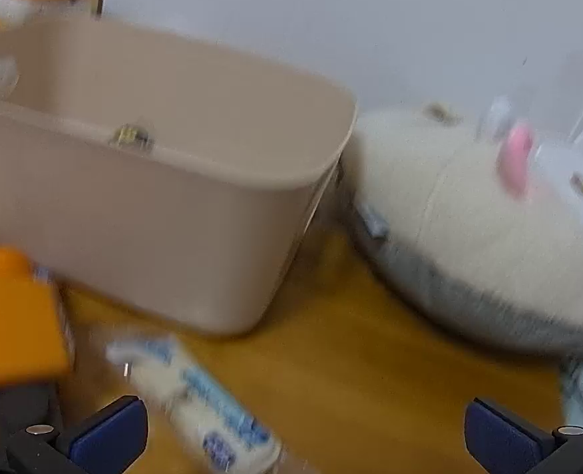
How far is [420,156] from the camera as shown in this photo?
1.117 feet

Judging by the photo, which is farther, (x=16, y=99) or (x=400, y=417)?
(x=16, y=99)

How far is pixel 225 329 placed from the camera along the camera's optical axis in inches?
11.21

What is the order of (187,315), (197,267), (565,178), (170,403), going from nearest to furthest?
1. (170,403)
2. (197,267)
3. (187,315)
4. (565,178)

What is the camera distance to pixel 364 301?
0.36 metres

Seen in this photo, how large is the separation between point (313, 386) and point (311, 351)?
2.8 centimetres

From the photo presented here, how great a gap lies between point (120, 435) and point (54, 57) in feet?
1.34

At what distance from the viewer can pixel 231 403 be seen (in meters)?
0.24

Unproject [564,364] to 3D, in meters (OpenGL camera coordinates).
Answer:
(0.237, -0.107, -0.375)

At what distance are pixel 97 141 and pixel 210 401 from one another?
0.453ft

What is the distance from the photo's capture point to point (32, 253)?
28.5cm

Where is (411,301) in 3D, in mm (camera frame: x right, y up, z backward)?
(88, -46, -353)

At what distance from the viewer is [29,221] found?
0.27 m

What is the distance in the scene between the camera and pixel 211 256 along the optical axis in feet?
0.83

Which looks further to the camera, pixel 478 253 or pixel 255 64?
pixel 255 64

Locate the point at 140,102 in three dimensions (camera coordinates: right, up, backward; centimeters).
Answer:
(-13.7, 12.4, -42.7)

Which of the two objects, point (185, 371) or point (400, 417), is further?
point (400, 417)

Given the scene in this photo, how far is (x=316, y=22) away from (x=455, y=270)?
1.191 ft

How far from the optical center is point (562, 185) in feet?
1.01

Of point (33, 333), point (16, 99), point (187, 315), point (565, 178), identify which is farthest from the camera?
point (16, 99)

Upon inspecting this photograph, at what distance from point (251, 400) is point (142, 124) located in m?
0.28

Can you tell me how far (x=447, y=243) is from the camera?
30.6 cm
